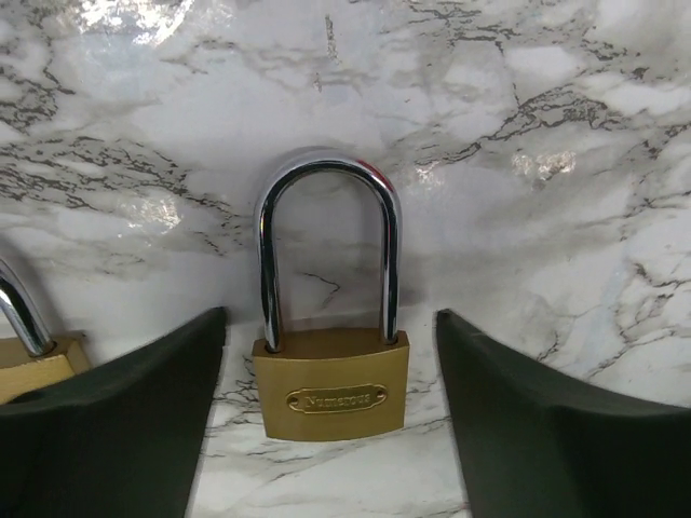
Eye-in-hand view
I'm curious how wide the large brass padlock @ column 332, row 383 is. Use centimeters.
4.6 centimeters
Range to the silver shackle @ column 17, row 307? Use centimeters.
13.0 centimeters
